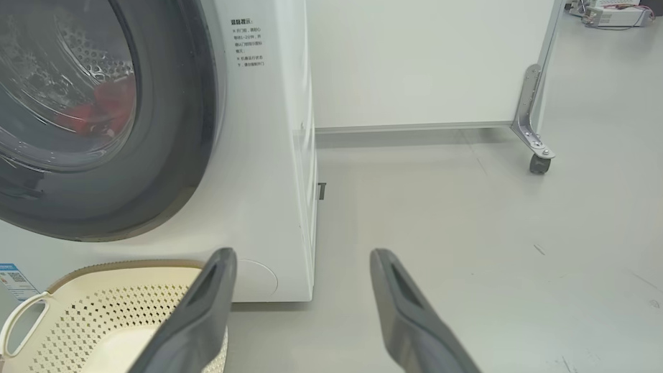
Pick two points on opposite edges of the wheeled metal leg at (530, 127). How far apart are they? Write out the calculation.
Physical size: about 24.0 cm
Edges: (523, 79), (537, 173)
Size in pixels = sqrt((537 - 523)^2 + (173 - 79)^2) = 95 px
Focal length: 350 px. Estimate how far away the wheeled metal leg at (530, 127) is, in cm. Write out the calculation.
Distance from the camera = focal length * physical size / size in pixels = 350 * 24.0 / 95 = 88.4 cm
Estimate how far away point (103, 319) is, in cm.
57.5
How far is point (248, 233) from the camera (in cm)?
49.2
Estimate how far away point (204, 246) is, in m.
0.515
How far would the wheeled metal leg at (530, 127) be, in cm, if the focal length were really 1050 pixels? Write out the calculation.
Distance from the camera = focal length * physical size / size in pixels = 1050 * 24.0 / 95 = 265.3 cm
